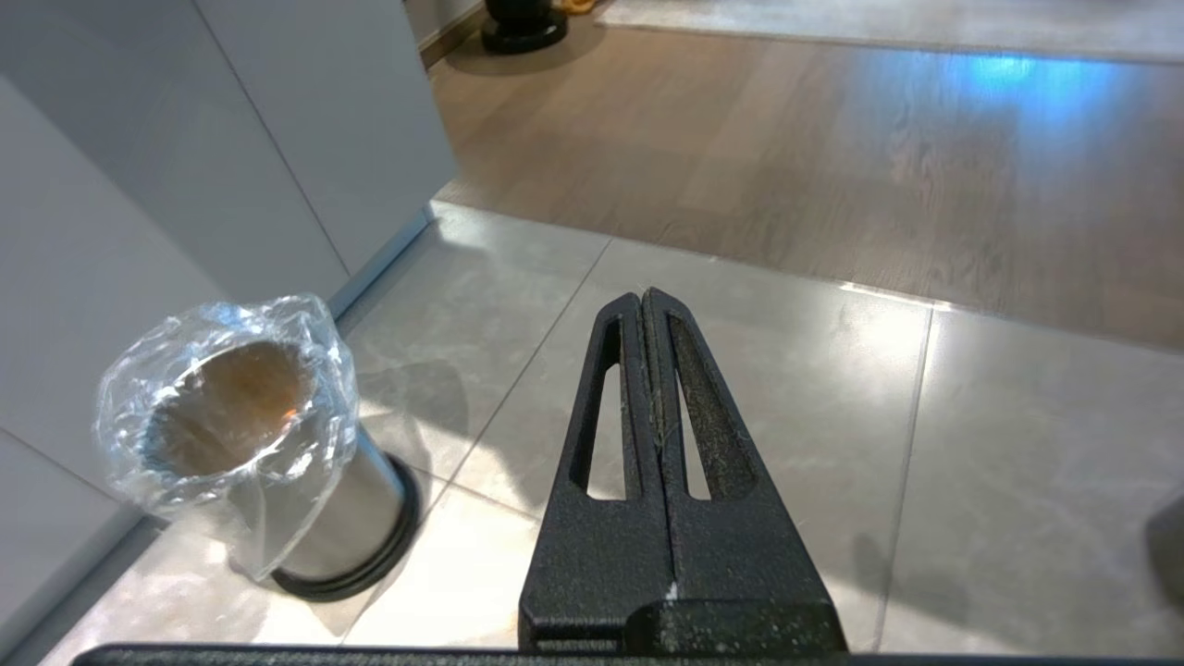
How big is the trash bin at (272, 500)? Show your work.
Real size ≈ 39.4 cm
Endpoints: (178, 316), (323, 600)
Apparent size = √((323 − 178)² + (600 − 316)²) = 319 px
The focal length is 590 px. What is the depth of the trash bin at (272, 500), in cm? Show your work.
Depth = focal length × real size / apparent size = 590 × 39.4 / 319 = 72.9 cm
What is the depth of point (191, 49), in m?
0.719
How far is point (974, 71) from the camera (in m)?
1.405
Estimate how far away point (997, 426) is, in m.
0.811
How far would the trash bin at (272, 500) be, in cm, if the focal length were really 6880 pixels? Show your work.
Depth = focal length × real size / apparent size = 6880 × 39.4 / 319 = 849.8 cm
